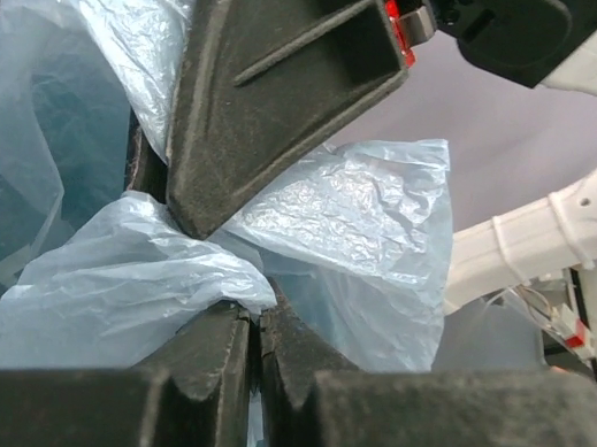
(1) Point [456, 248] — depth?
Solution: 17.9 inches.
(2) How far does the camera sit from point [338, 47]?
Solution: 5.4 inches.
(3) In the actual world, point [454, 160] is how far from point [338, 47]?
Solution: 25.3 inches.
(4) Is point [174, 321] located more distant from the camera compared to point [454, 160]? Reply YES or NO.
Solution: NO.
